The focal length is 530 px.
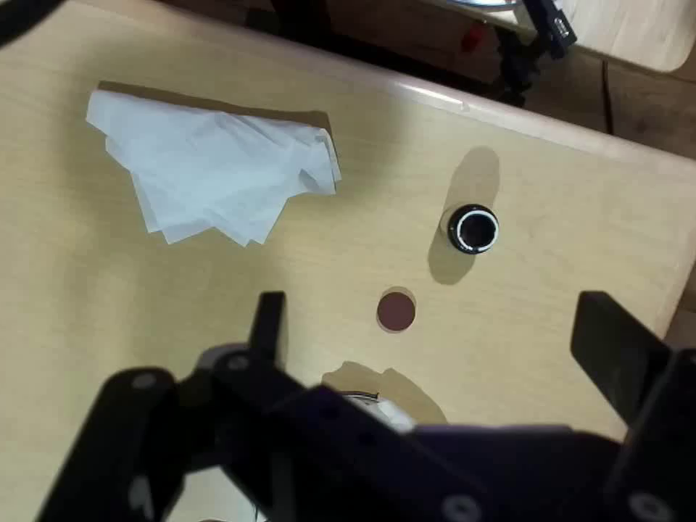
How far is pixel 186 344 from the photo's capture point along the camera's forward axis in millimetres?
594

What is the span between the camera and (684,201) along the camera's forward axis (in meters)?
0.549

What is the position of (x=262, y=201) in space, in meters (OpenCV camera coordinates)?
(-0.091, -0.063, 0.564)

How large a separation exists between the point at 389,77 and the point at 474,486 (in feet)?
1.722

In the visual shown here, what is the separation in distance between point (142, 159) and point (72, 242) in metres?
0.129

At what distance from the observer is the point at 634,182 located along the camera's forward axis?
1.800 feet

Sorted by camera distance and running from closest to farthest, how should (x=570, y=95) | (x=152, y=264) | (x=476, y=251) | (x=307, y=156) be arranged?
1. (x=476, y=251)
2. (x=307, y=156)
3. (x=152, y=264)
4. (x=570, y=95)

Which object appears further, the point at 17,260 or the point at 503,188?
the point at 17,260

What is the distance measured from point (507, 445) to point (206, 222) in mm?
517

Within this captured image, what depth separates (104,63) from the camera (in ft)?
1.839

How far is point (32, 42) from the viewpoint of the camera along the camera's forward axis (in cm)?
56.1

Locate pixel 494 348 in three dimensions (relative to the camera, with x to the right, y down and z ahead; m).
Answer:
(0.156, 0.094, 0.576)

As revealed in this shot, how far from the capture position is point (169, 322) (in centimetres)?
59.2

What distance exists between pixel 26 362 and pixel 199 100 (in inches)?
14.27

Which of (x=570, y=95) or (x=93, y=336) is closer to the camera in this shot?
(x=93, y=336)

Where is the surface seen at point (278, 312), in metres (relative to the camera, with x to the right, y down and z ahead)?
(-0.019, 0.014, 0.145)

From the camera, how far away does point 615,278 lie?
0.561 meters

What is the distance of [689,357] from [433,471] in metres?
0.080

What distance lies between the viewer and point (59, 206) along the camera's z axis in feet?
1.911

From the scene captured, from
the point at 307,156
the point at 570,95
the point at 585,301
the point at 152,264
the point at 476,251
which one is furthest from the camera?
the point at 570,95

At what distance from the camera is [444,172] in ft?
1.822

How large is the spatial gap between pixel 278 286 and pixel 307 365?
95 millimetres

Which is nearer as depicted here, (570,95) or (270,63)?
(270,63)
